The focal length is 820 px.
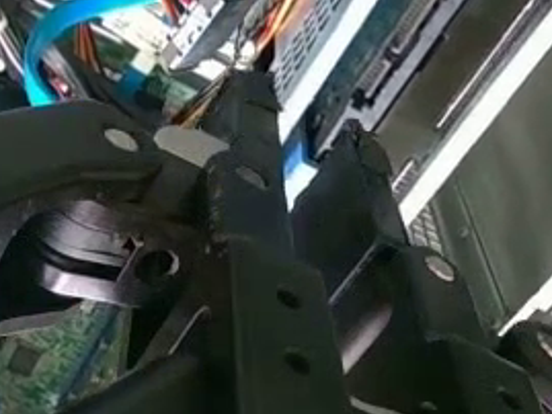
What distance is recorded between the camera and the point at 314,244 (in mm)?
140

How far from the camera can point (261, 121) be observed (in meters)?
0.138

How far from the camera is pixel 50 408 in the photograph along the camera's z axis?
450 mm

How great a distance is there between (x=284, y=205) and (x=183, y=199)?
0.014m

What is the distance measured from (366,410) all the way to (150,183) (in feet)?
0.138

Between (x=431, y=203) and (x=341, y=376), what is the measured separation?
0.253 metres

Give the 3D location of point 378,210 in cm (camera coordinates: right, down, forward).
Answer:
(1.6, 0.0, 13.3)

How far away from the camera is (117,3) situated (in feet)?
0.749

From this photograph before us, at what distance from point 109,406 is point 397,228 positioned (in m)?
0.068

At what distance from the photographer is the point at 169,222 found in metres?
0.109

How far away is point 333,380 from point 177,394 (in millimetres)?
16

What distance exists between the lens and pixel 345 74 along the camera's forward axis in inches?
8.02

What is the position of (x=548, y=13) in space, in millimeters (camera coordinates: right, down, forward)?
(61, -44, 185)

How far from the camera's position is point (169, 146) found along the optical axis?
118mm

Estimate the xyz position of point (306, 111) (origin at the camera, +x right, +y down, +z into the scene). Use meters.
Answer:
(0.008, -0.025, 0.213)

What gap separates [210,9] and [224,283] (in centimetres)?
7.9

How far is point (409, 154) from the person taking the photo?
0.679 feet

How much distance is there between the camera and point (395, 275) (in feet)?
0.396
